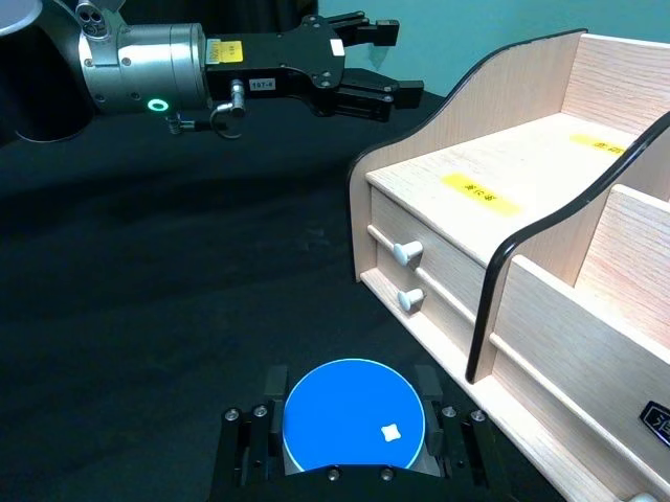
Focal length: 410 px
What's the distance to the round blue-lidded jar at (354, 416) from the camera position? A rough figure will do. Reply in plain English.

The round blue-lidded jar at (354, 416) appears at a camera distance of 15 centimetres.

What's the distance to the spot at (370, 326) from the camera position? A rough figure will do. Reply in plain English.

The spot at (370, 326) appears at a camera distance of 26 centimetres.

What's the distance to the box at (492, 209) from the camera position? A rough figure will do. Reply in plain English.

The box at (492, 209) appears at a camera distance of 21 centimetres.

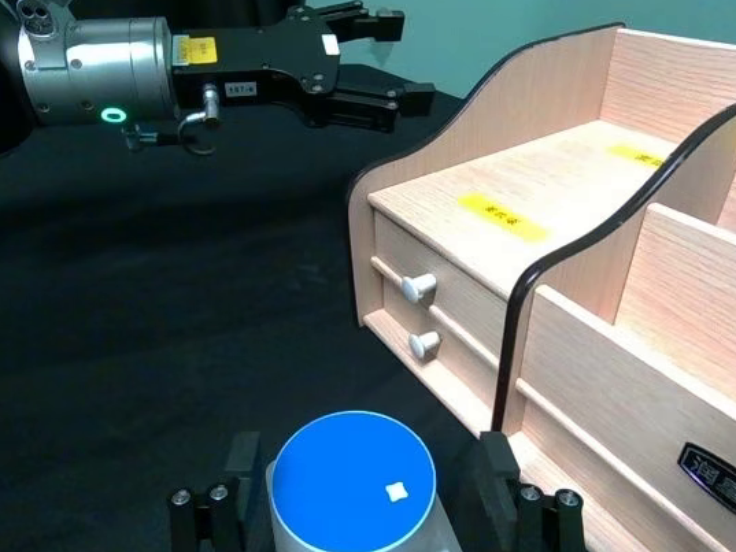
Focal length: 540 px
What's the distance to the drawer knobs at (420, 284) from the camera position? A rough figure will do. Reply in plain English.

The drawer knobs at (420, 284) appears at a camera distance of 25 centimetres.

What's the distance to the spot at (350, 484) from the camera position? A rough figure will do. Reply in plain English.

The spot at (350, 484) appears at a camera distance of 17 centimetres.

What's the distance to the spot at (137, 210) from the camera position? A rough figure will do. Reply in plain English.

The spot at (137, 210) appears at a camera distance of 46 centimetres.

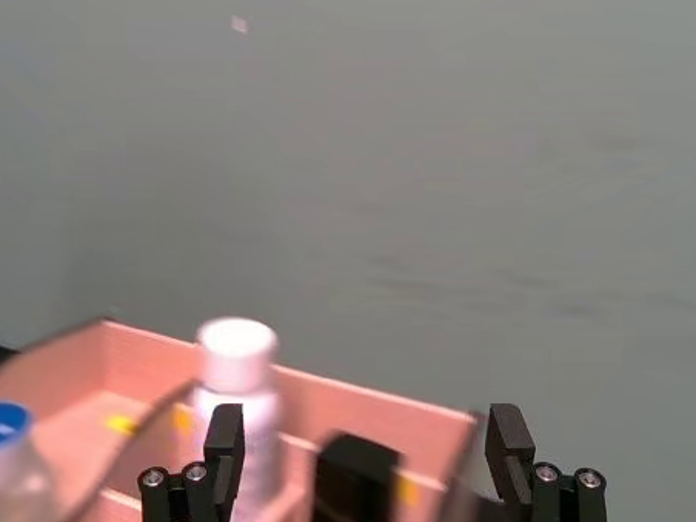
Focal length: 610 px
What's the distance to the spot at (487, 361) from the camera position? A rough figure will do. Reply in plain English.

The spot at (487, 361) appears at a camera distance of 48 centimetres.

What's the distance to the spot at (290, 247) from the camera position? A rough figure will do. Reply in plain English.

The spot at (290, 247) appears at a camera distance of 53 centimetres.

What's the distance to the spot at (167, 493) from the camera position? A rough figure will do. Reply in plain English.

The spot at (167, 493) appears at a camera distance of 13 centimetres.

